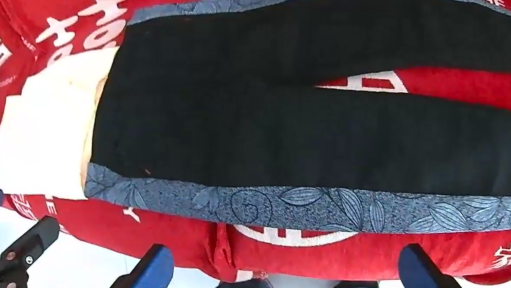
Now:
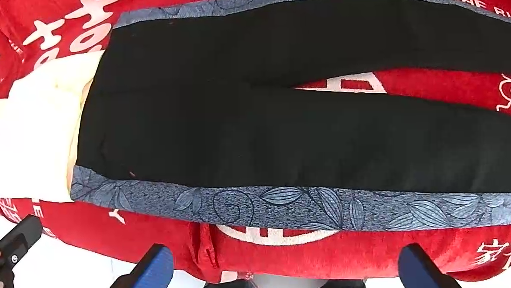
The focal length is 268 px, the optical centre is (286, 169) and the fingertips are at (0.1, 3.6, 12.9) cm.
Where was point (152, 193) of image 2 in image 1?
[168, 191]
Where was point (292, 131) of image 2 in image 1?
[311, 131]
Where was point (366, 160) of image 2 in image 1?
[384, 161]
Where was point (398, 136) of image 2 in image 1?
[417, 137]
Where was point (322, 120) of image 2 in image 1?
[342, 120]
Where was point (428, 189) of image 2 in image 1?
[448, 192]
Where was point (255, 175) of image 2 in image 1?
[270, 175]
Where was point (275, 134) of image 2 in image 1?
[293, 133]
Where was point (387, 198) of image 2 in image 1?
[408, 200]
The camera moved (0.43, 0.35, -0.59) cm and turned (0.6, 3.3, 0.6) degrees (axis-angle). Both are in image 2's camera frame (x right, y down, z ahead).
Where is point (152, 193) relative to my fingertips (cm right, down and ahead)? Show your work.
Same point in image 1: (168, 191)
Lens distortion: too large to triangulate
Depth ~ 32.8 cm
Right of the camera ~ -18.1 cm
Down from the camera ~ 3.2 cm
From the fingertips = (right, down, depth) - fingertips = (-18.1, 3.2, 32.8) - (0.1, 3.6, 12.9) = (-18.2, -0.4, 19.9) cm
Would closing now pinch that exact spot? no
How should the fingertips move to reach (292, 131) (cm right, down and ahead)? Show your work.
Same point in image 1: (311, 131)
Lens distortion: small
With the camera's turn undone = (311, 131) rotated by (-0.6, -3.3, -0.6) degrees = (295, 134)
Parallax in x = 295 - 292 = 3 px, too small to triangulate
Depth ~ 30.8 cm
Right of the camera = (x - centre x) * depth / focal length = (292 - 286) * 30.8 / 268 = 0.7 cm
Down from the camera = (y - centre y) * depth / focal length = (131 - 169) * 30.8 / 268 = -4.4 cm
From the fingertips = (right, down, depth) - fingertips = (0.7, -4.4, 30.8) - (0.1, 3.6, 12.9) = (0.6, -8.0, 17.9) cm
Would closing now pinch that exact spot? no
